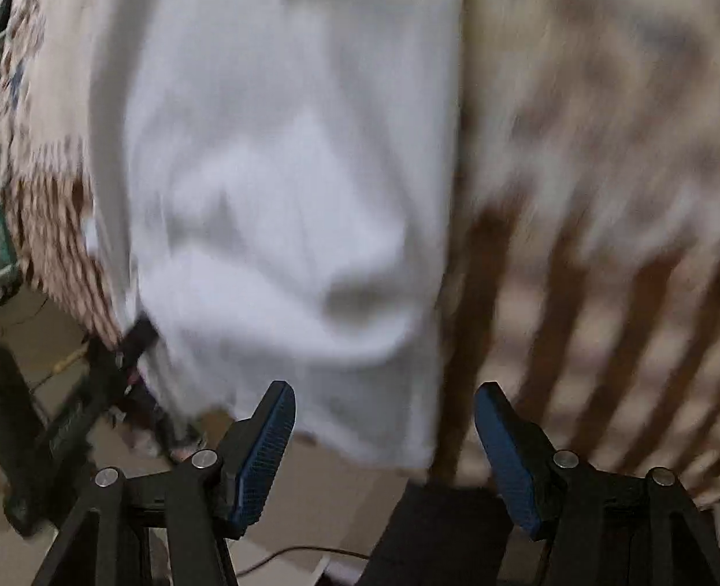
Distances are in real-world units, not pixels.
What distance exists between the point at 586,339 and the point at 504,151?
0.08 m

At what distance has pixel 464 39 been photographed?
0.290 ft

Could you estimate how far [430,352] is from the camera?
0.482ft

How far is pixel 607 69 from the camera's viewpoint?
71 mm

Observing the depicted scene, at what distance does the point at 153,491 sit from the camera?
0.07m

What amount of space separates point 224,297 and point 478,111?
14.7cm

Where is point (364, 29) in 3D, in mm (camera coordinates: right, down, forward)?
(0, -92, 99)

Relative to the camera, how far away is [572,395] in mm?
129

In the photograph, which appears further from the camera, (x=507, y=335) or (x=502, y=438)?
(x=507, y=335)

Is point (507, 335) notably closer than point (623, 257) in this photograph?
No

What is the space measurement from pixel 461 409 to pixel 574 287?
8.1 cm

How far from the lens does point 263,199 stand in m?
0.15

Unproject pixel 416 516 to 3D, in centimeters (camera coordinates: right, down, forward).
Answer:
(7.9, 33.2, 44.6)

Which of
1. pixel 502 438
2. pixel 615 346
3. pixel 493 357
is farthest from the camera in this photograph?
pixel 493 357

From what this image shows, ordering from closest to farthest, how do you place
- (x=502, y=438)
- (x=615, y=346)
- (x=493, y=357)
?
(x=502, y=438), (x=615, y=346), (x=493, y=357)

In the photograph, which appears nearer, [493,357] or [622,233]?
[622,233]

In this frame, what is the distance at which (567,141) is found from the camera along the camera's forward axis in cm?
8.9

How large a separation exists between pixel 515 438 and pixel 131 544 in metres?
0.10

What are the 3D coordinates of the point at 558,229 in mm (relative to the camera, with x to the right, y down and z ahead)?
(66, -21, 104)

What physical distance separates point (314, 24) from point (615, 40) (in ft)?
0.34

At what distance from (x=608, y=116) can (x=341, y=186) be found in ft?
0.31

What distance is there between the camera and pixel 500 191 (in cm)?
10.8

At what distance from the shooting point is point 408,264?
12.9 centimetres
